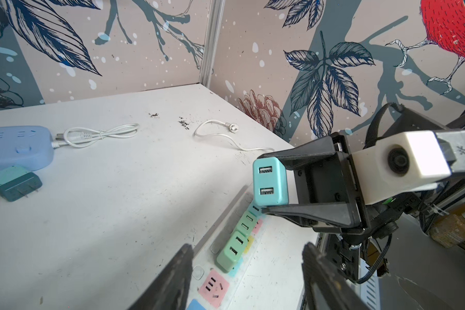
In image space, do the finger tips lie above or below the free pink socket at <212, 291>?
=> In the frame, the finger tips are above the free pink socket at <212, 291>.
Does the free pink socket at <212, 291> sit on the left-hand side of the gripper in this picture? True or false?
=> true
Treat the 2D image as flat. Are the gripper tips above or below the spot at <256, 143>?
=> The gripper tips appear below the spot at <256, 143> in the 2D image.
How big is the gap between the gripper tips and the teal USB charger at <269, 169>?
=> Something like 3.0in.
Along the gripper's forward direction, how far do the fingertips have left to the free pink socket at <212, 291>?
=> The free pink socket at <212, 291> is 3.1in ahead.
